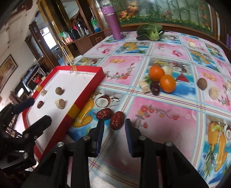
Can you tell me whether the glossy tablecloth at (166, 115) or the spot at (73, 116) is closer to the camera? the glossy tablecloth at (166, 115)
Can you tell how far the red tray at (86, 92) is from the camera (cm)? about 18.1cm
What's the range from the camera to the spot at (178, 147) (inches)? about 3.4in
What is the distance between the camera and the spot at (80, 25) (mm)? about 1225mm
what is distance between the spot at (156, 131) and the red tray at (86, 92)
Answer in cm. about 15.0cm
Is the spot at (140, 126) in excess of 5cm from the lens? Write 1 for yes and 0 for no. 1
